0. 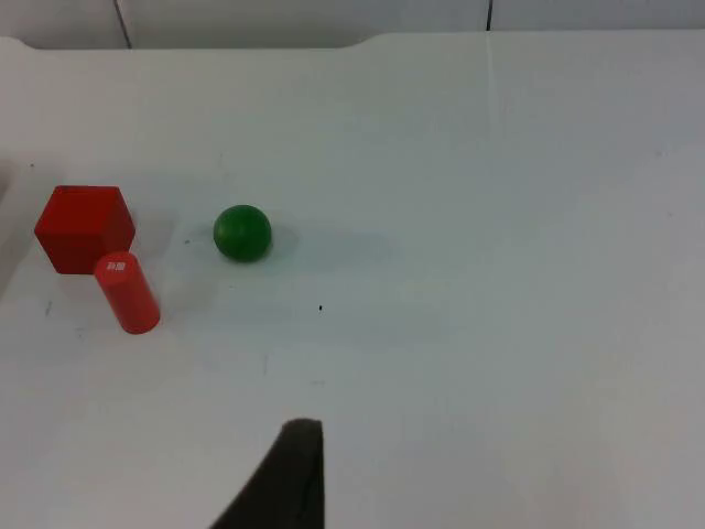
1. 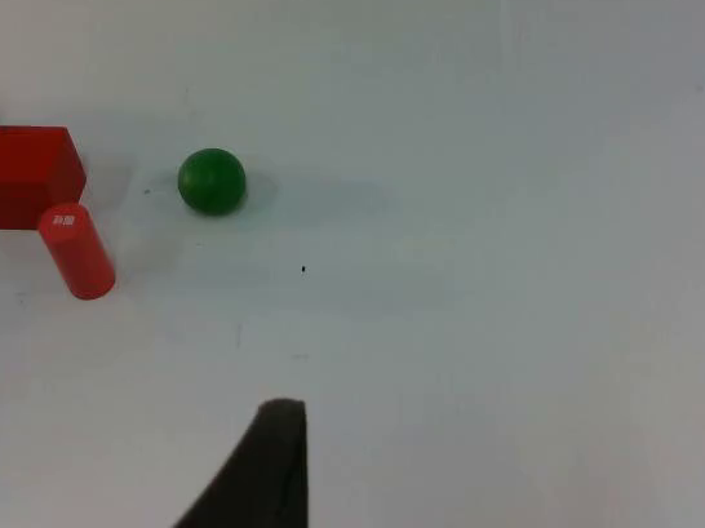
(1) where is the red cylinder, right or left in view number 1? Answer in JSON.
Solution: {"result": "left"}
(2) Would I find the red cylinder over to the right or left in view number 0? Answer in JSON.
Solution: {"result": "left"}
